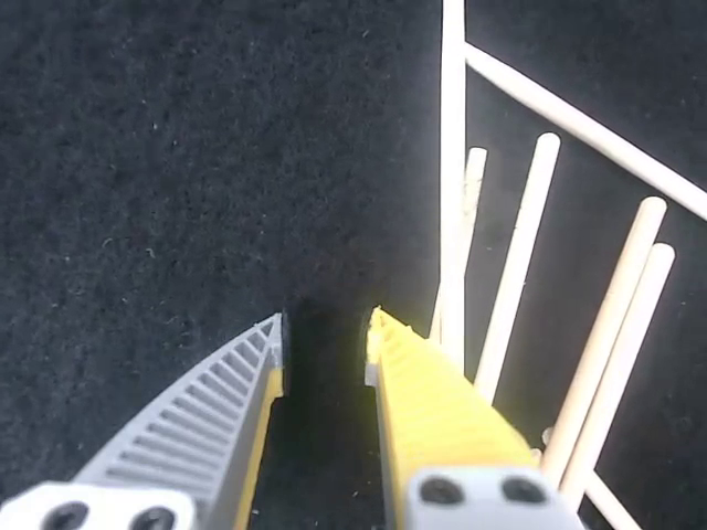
true distance pixel [668, 176] to pixel [181, 313] ... 12.9 cm.
depth of pixel [528, 152] ... 13.3 cm.
distance from camera to pixel [668, 176] ... 13.0 cm.
pixel [128, 104] distance to camera ... 12.4 cm.
estimated 3D distance, pixel [128, 104] to pixel [528, 152] ... 10.3 cm.
pixel [175, 114] ↔ pixel [262, 300] distance ... 5.1 cm.
pixel [181, 313] observed depth ... 12.5 cm.
estimated depth of pixel [175, 114] ... 12.5 cm.
